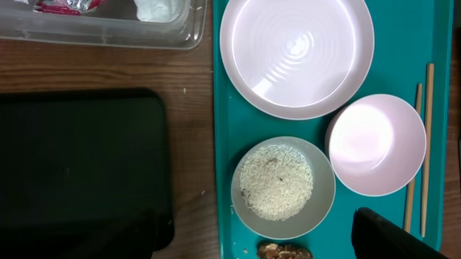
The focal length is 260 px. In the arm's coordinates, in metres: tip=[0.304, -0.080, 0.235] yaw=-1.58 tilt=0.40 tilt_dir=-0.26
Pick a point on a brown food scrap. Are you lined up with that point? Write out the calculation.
Brown food scrap: pixel (290, 256)
Spot straight below the gripper: (234, 139)
Error right in the image ≈ 0.070 m
Error up in the image ≈ -0.148 m
Image right, in the arm's axes = (cos(yaw), sin(yaw)) = (cos(-1.58), sin(-1.58)) = (-0.009, -1.000)
Image up, in the arm's axes = (-sin(yaw), cos(yaw)) = (1.000, -0.009)
Move = error right * image right + error up * image up = 0.070 * (-0.009, -1.000) + (-0.148) * (1.000, -0.009) = (-0.149, -0.069) m
New position = tip + move = (0.304, -0.080) + (-0.149, -0.069) = (0.155, -0.149) m
Distance to move = sqrt((-0.149)^2 + (-0.069)^2) = 0.164 m
Lined up (within 0.02 m)? 0.164 >= 0.02, so no
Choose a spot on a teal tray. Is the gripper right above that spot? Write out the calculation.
Teal tray: pixel (410, 2)
Spot straight below the gripper: (234, 139)
Error right in the image ≈ 0.228 m
Error up in the image ≈ 0.179 m
Image right, in the arm's axes = (cos(yaw), sin(yaw)) = (cos(-1.58), sin(-1.58)) = (-0.009, -1.000)
Image up, in the arm's axes = (-sin(yaw), cos(yaw)) = (1.000, -0.009)
Move = error right * image right + error up * image up = 0.228 * (-0.009, -1.000) + 0.179 * (1.000, -0.009) = (0.177, -0.230) m
New position = tip + move = (0.304, -0.080) + (0.177, -0.230) = (0.481, -0.310) m
Distance to move = sqrt(0.177^2 + (-0.230)^2) = 0.290 m
Lined up (within 0.02 m)? 0.290 >= 0.02, so no
